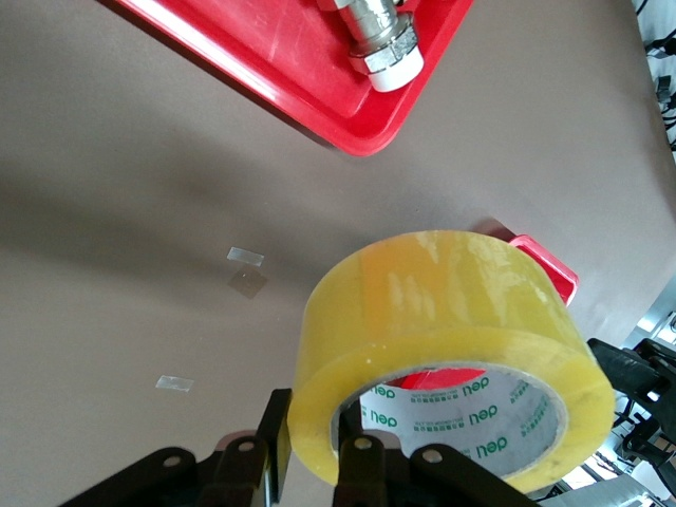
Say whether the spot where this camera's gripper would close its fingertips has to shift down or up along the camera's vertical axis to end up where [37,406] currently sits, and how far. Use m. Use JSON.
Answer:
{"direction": "down", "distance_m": 0.049}

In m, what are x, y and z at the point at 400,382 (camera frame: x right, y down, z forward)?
(0.031, 0.064, 0.211)

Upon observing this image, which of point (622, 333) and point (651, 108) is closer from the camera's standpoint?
point (651, 108)

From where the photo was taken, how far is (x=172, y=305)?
1.068ft

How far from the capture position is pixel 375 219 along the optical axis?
0.40m

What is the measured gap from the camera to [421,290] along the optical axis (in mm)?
121

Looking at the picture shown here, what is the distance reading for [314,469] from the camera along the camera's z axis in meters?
0.15

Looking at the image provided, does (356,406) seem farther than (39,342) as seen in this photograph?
No

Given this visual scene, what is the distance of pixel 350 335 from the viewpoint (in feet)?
0.39

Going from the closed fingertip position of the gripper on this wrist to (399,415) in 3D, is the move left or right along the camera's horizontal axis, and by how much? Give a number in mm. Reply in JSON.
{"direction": "right", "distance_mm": 37}

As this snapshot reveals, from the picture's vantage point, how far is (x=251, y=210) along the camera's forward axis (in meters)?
0.33

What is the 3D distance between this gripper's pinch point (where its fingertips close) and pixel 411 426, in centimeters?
4.8

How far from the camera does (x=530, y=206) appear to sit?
53.3cm

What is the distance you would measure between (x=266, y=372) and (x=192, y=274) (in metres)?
0.15

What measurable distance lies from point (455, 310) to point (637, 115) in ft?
2.10

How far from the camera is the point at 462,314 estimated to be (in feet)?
0.37

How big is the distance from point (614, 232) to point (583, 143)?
267 mm

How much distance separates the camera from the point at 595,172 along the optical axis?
58.3 centimetres

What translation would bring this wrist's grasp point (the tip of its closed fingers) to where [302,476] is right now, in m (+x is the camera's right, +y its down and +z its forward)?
(-0.041, 0.229, 0.376)

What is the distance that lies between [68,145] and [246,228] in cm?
13.1

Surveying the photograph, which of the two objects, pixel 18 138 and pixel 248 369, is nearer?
pixel 18 138

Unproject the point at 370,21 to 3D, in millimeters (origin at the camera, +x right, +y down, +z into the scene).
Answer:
(19, -154, 265)

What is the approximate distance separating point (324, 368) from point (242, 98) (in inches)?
8.87

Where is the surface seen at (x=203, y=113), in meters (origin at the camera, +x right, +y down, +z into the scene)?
(-0.093, -0.097, 0.273)

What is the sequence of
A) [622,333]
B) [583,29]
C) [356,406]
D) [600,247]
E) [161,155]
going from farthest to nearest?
[622,333]
[600,247]
[583,29]
[161,155]
[356,406]

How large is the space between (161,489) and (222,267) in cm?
24.4

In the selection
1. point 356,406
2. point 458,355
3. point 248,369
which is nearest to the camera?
point 458,355
